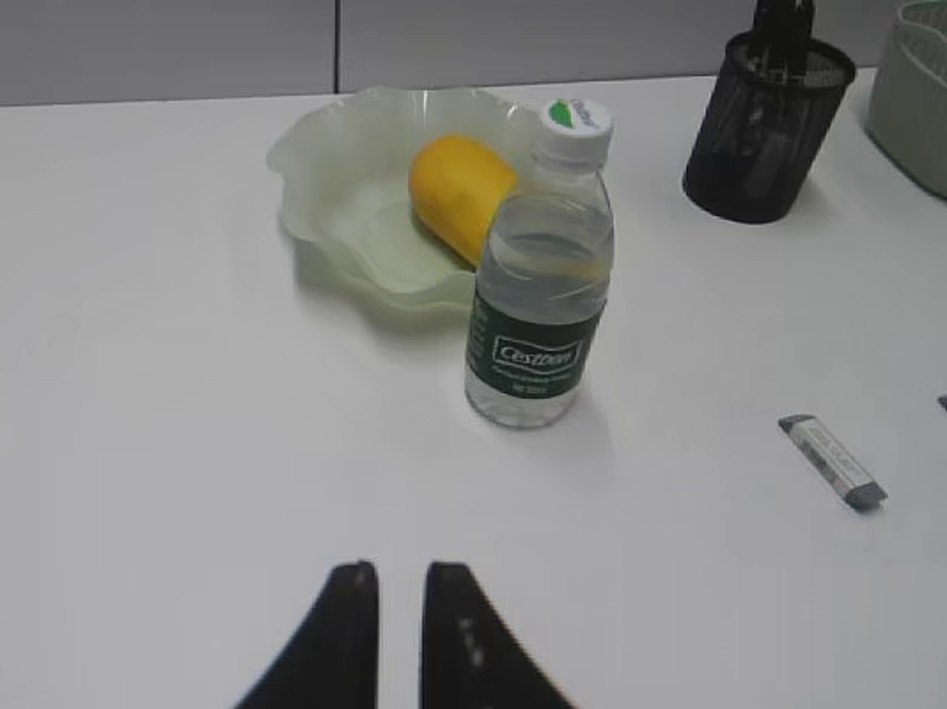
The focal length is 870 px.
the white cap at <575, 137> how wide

2.8 cm.

